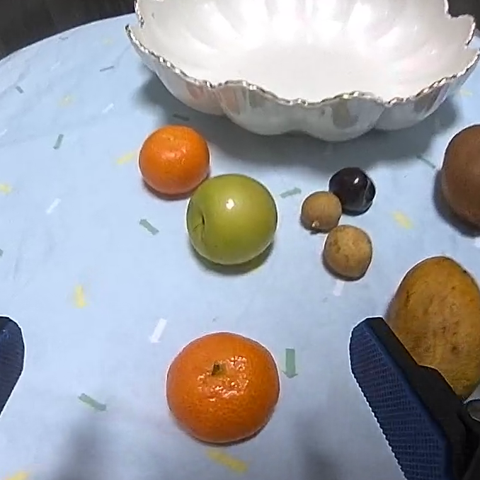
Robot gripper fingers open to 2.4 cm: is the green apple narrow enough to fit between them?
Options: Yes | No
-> No
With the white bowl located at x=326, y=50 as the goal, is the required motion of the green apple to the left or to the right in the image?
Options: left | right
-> right
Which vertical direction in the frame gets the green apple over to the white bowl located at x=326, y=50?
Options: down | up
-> up
